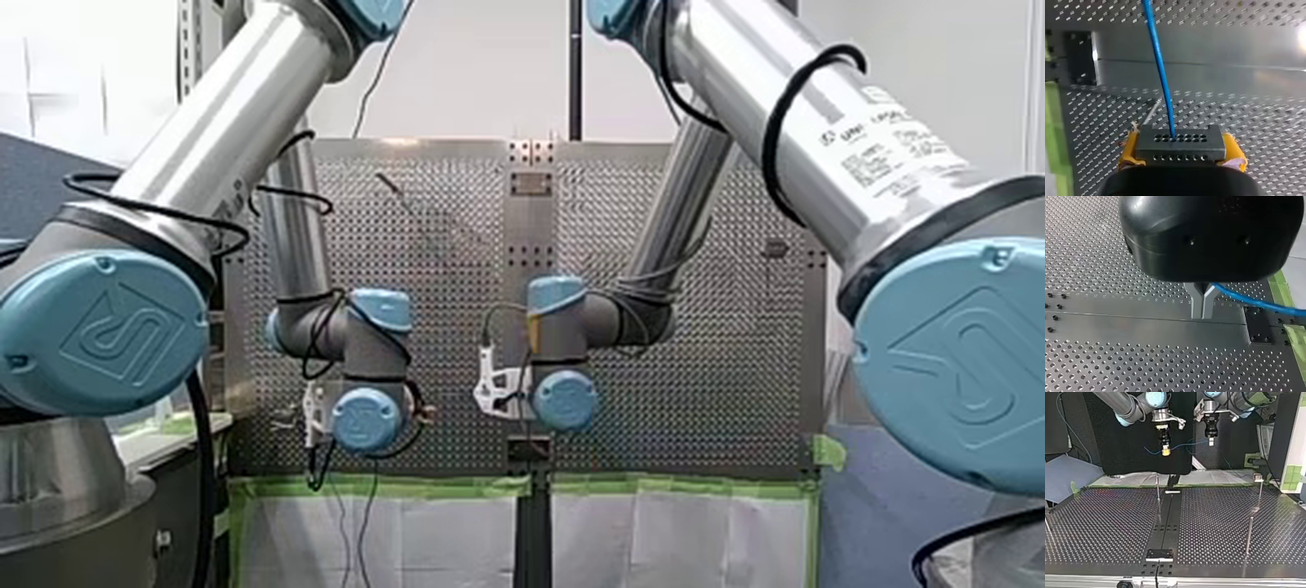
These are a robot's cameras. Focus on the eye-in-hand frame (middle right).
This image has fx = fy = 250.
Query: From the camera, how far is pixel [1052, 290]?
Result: 58.1cm
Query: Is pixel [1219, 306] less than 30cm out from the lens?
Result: no
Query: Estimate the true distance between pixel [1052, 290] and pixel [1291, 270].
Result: 63.0cm
